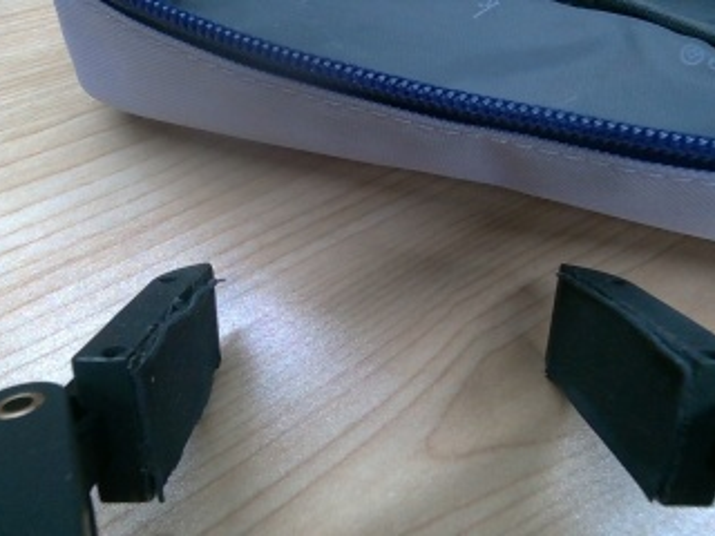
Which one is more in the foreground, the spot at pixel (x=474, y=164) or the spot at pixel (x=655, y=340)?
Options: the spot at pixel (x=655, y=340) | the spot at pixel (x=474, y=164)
the spot at pixel (x=655, y=340)
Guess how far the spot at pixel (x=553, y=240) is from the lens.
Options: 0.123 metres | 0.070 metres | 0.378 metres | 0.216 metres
0.123 metres
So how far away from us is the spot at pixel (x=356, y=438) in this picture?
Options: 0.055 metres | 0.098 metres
0.098 metres
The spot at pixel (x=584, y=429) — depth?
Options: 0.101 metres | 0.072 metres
0.101 metres
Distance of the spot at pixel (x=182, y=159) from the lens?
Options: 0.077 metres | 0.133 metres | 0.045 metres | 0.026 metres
0.133 metres
